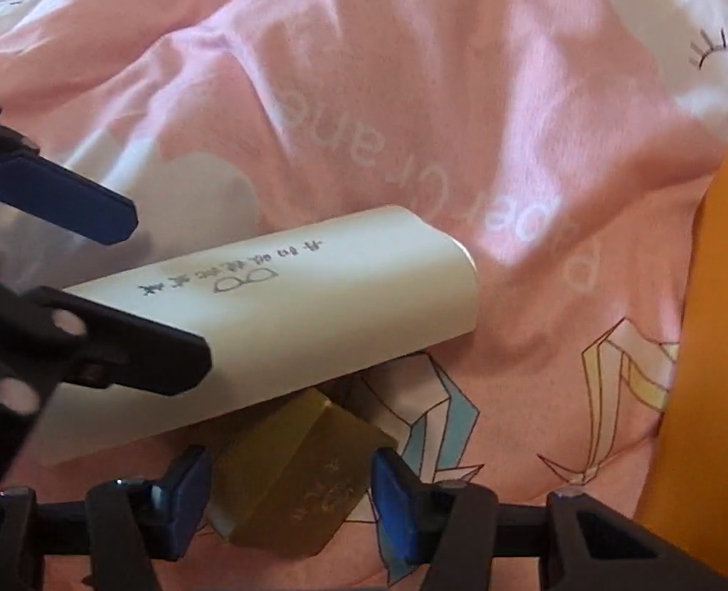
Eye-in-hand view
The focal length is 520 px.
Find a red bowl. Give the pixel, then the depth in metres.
This image doesn't seem to have a red bowl in it.
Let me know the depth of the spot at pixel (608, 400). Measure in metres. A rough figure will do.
0.20 m
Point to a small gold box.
(302, 478)
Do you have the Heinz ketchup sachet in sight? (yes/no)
no
